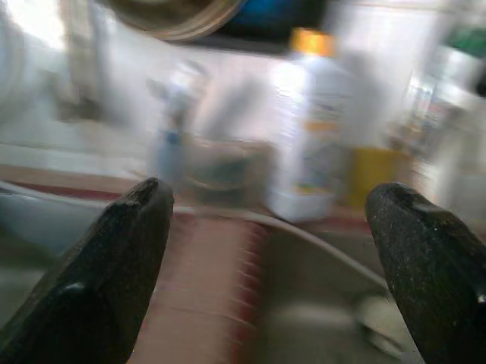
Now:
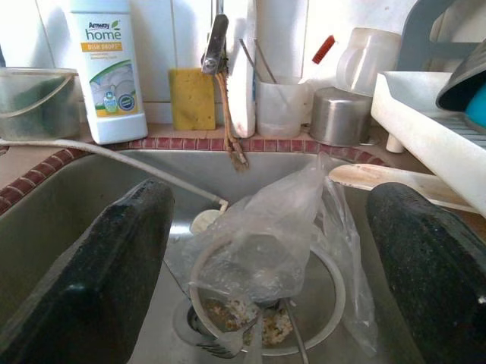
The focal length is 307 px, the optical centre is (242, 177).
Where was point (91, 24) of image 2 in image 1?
[322, 105]
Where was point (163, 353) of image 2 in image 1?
out of view
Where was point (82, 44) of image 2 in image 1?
[306, 123]
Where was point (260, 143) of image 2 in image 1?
hidden
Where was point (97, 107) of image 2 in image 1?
[301, 184]
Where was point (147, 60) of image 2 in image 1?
hidden
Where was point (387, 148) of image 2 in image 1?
out of view
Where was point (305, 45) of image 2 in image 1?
out of view
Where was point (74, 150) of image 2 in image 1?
[264, 226]
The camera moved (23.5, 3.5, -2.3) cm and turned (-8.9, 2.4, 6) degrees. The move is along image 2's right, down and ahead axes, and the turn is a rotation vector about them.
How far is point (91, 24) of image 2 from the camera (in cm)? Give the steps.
Match in image 1: (322, 105)
Lens distortion: small
Without the rotation = (322, 105) rotated by (8.9, -2.4, -6) degrees = (301, 46)
Disparity in x = 301 − 91 = 210 px
Pixels from centre = 301 − 242 = 59 px
Depth = (focal length × move right − pixels from centre × move ahead) ÷ disparity = (307 × 23.5 − 59 × (-2.3)) ÷ 210 = (7214.5 − (-135.7)) ÷ 210 = 7350.2 ÷ 210 = 35.0 cm
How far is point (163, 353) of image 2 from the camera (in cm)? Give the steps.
Match in image 1: out of view, so can't triangulate
Depth by eye ≈ 32.8 cm
